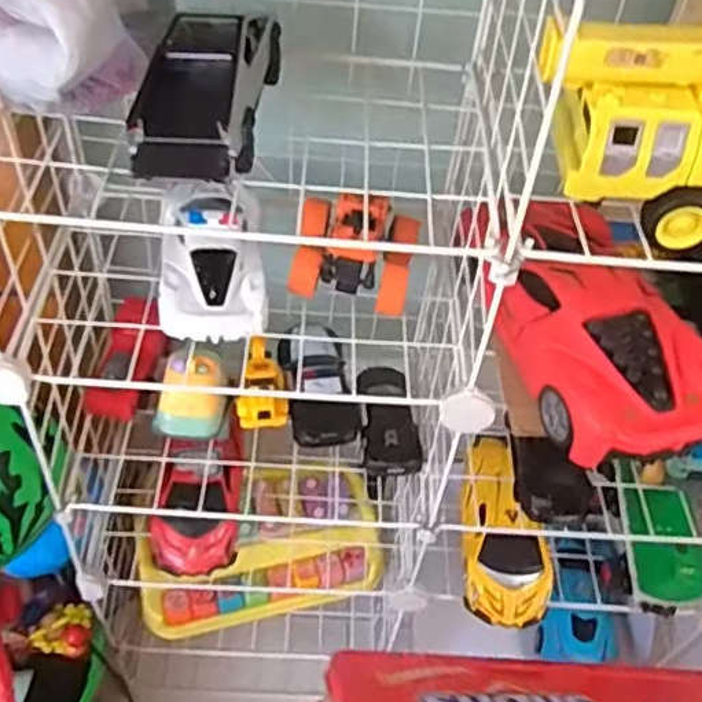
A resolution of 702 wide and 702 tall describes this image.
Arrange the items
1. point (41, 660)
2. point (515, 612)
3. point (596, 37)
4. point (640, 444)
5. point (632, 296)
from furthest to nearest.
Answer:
point (41, 660) → point (515, 612) → point (632, 296) → point (640, 444) → point (596, 37)

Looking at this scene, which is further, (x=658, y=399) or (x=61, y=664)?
(x=61, y=664)

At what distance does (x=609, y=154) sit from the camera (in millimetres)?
411

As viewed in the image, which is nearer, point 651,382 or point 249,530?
point 651,382

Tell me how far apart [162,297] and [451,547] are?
41.5 centimetres

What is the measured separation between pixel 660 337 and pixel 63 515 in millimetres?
484

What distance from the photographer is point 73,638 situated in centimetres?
79.3

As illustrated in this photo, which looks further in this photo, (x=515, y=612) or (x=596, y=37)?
(x=515, y=612)

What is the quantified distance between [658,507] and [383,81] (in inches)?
18.71

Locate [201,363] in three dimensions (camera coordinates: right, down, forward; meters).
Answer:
(-0.128, 0.010, 0.673)

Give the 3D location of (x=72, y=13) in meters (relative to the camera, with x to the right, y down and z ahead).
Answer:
(-0.140, -0.170, 0.391)

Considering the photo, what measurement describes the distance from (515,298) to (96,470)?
1.477 ft

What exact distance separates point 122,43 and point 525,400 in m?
0.339

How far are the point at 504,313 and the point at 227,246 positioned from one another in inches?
7.96

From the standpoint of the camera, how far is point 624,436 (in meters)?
0.472

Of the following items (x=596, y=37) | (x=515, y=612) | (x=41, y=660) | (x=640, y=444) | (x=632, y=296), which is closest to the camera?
(x=596, y=37)

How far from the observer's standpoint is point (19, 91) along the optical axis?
416 millimetres

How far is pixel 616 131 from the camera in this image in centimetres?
41.2

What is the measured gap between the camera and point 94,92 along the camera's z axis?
47.5 cm

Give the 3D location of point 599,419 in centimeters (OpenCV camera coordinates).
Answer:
(14.9, 4.1, 47.3)

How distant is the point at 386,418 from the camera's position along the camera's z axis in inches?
27.39

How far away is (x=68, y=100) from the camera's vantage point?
46.0 centimetres

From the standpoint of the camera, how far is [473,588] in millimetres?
743
